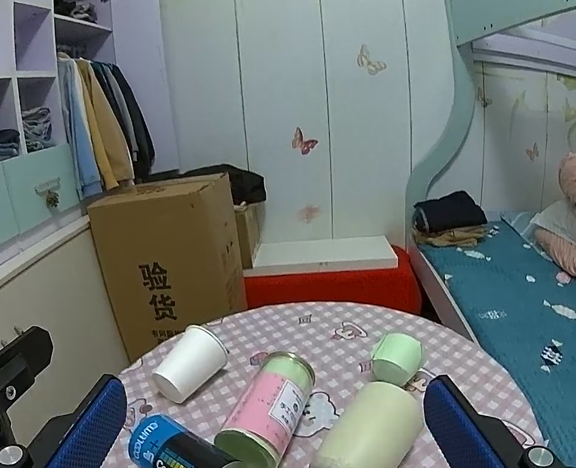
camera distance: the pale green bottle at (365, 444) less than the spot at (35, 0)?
Yes
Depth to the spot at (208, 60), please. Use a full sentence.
The camera sees the spot at (208, 60) at a depth of 1615 millimeters.
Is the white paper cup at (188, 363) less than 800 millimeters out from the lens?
Yes
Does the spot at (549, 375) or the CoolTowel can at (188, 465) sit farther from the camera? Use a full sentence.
Of the pair the spot at (549, 375) and the CoolTowel can at (188, 465), the one farther out is the spot at (549, 375).
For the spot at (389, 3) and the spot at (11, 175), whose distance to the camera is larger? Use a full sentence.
In terms of distance to the camera, between the spot at (389, 3) and the spot at (11, 175) the larger belongs to the spot at (389, 3).
